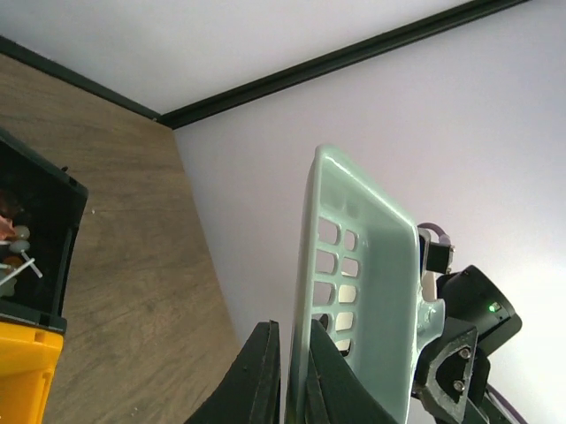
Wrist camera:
* **camera depth of the spot at (136, 285):** 44.0 cm.
* **camera depth of the spot at (202, 375):** 52.5 cm.
* **camera depth of the spot at (50, 273):** 27.6 cm.
* **camera depth of the spot at (481, 187):** 69.0 cm.
* **camera depth of the spot at (265, 369):** 6.8 cm.
* **camera depth of the spot at (50, 97):** 39.2 cm.
* **dist the spot at (136, 285) to the spot at (202, 375):** 18.7 cm.
